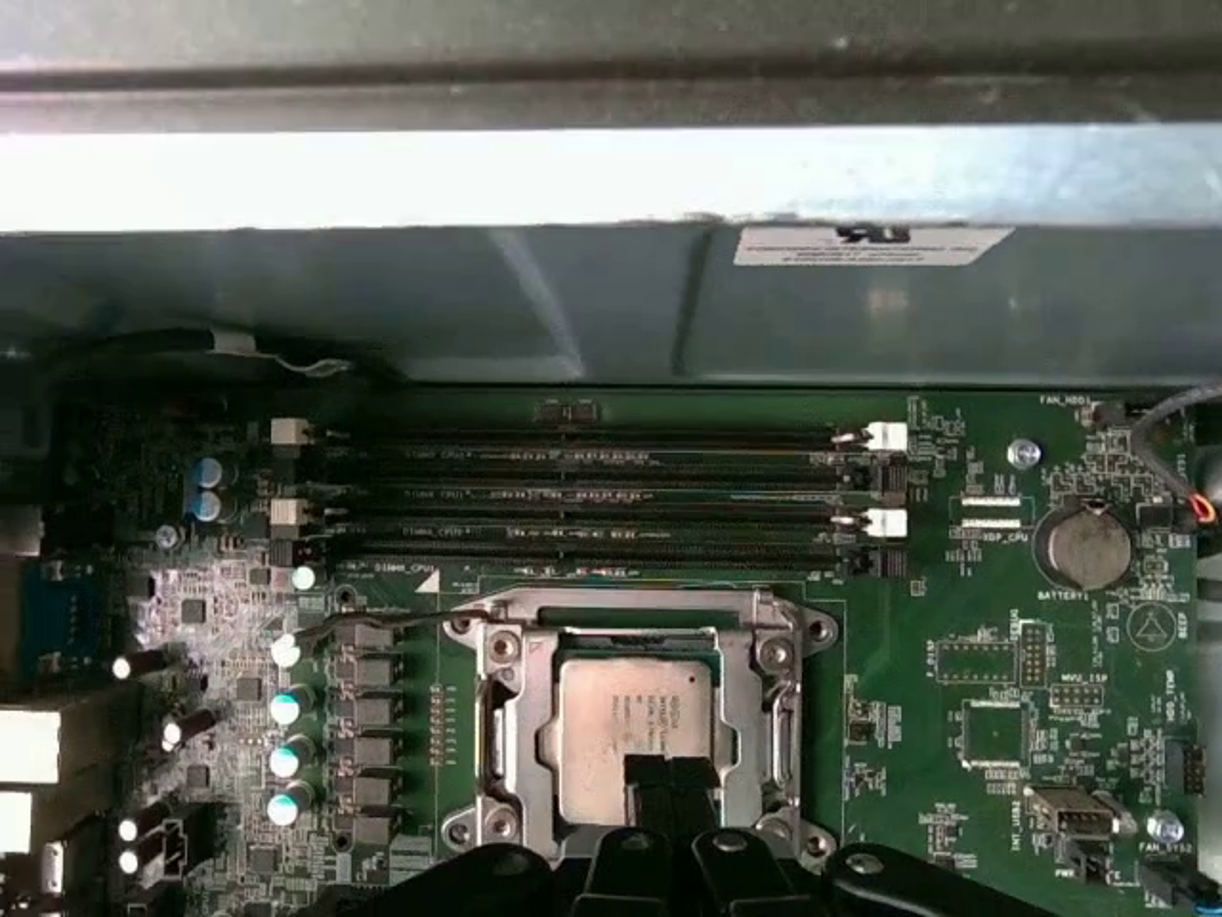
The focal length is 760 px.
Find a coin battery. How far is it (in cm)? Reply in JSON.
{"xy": [1085, 551], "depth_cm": 18.8}
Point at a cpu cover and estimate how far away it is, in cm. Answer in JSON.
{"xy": [501, 711], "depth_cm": 19.4}
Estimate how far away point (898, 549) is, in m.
0.18
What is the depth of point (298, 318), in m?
0.15
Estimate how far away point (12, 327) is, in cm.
14.3
